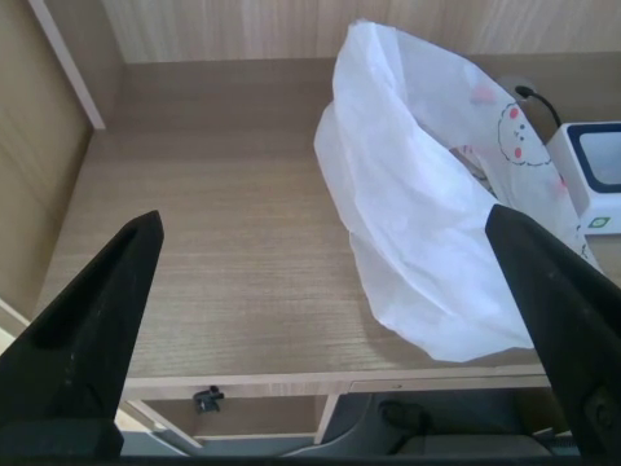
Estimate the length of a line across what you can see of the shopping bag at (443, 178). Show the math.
Physical span: about 31.0 cm
Opposite edges: (388, 27), (507, 348)
Span in the image = sqrt((507 - 388)^2 + (348 - 27)^2) = 342 px
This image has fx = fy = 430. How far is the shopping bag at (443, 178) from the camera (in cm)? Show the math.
Distance from the camera = focal length * physical span / span in the image = 430 * 31.0 / 342 = 39.0 cm
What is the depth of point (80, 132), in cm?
54.1
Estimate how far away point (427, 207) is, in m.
0.360
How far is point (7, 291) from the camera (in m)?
0.430
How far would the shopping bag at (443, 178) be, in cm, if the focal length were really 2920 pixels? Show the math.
Distance from the camera = focal length * physical span / span in the image = 2920 * 31.0 / 342 = 264.7 cm
